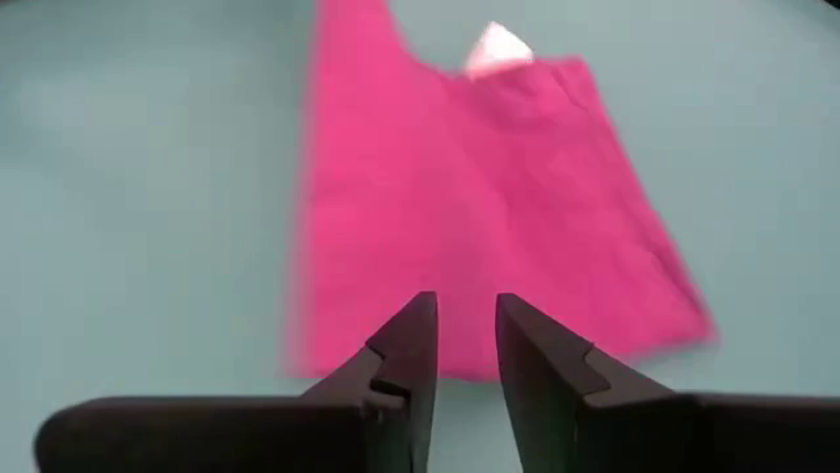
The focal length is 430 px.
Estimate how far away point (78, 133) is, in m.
0.328
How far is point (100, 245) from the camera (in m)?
0.281
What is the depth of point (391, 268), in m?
0.258
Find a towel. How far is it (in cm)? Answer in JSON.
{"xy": [474, 197], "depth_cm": 27.8}
